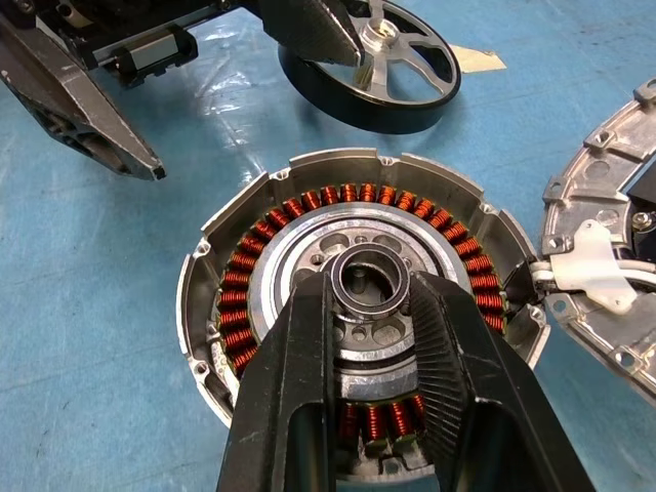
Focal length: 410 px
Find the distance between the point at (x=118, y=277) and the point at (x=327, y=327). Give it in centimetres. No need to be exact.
11 cm.
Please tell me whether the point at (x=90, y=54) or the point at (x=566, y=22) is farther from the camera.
The point at (x=566, y=22).
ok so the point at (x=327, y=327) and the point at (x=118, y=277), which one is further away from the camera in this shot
The point at (x=118, y=277).
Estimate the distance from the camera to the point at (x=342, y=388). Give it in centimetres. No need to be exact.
9 cm.
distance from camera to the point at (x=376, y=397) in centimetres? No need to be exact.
9 cm.
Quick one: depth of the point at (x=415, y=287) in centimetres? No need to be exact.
10 cm.
